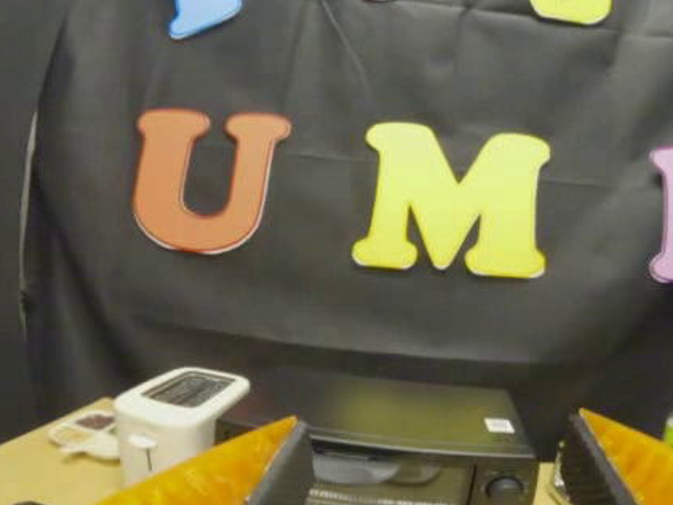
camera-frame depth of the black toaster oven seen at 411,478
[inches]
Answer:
17.8
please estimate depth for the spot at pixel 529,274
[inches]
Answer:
33.3
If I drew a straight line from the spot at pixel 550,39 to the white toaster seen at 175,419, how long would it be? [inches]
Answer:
38.0
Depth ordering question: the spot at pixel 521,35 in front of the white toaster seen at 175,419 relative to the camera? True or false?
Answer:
false
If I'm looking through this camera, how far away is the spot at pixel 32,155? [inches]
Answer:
37.3
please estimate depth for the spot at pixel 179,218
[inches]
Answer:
36.7
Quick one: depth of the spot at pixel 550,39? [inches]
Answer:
34.5
